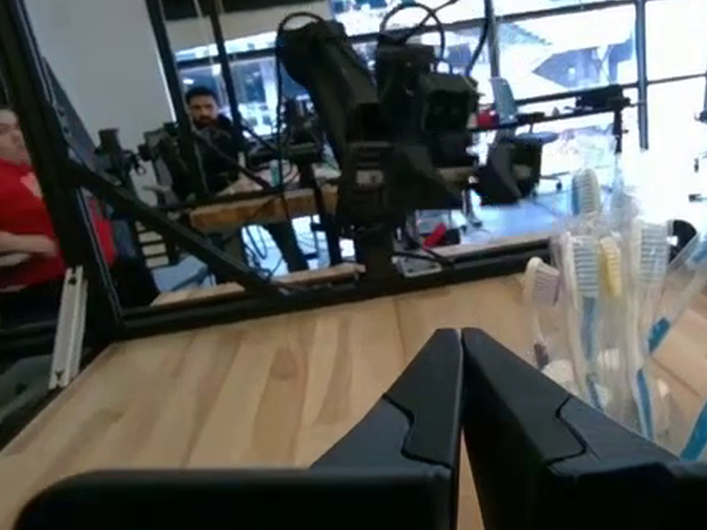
Prompt: Estimate the camera's range to pixel (x=601, y=351). No need to be exact. Don't use digits.
Response: two hundred thirty-seven millimetres

Prompt: Estimate the camera's range to pixel (x=430, y=399). No need to be exact. Don't use digits.
Response: seventy-three millimetres

Prompt: Estimate the camera's range to pixel (x=506, y=397). No need to be exact. Don't use digits.
Response: seventy-three millimetres

Prompt: Estimate the camera's range to pixel (x=52, y=343). No need to be exact. Don't use digits.
Response: seven hundred thirty-three millimetres

Prompt: Estimate the camera's range to pixel (x=518, y=152). No need to be exact. Don't use digits.
Response: four hundred seventy-seven millimetres

Prompt: Estimate the camera's range to pixel (x=175, y=193). No need to be exact. Don't use digits.
Response: one thousand nine hundred ninety-five millimetres

Prompt: Estimate the camera's range to pixel (x=499, y=510). No need to be exact. Don't use digits.
Response: seventy-seven millimetres

